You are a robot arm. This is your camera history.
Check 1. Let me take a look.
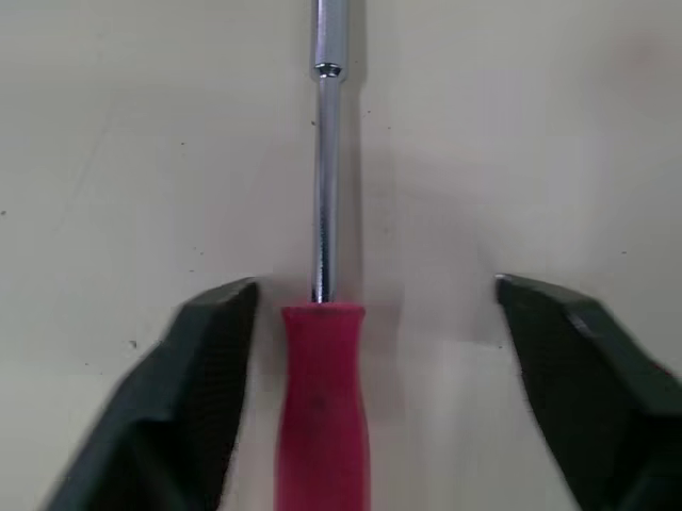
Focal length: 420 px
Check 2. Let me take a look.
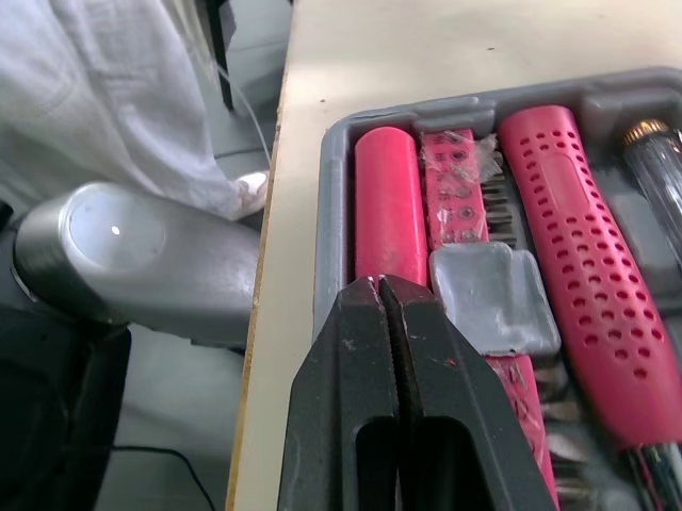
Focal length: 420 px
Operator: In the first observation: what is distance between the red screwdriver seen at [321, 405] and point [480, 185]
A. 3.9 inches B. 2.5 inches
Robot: B.
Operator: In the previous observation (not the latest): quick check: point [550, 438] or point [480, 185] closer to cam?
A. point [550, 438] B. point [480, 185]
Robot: A.
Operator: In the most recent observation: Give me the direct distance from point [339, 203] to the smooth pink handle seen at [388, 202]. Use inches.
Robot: 0.7 inches
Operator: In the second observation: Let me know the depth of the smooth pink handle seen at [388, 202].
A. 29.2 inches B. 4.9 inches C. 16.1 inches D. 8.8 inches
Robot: B.
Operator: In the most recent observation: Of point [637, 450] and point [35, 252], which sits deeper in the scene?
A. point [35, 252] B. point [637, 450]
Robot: A.
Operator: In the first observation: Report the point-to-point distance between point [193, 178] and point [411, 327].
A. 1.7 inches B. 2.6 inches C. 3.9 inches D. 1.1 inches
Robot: B.
